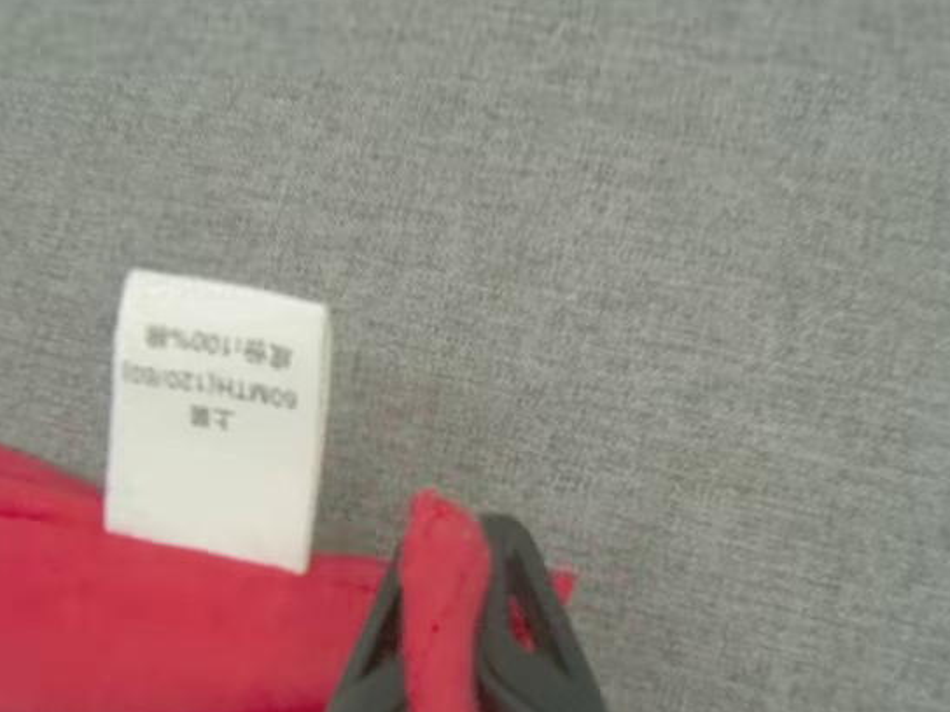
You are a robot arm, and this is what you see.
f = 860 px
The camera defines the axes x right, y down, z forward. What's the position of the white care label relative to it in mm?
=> (-24, -15, 98)
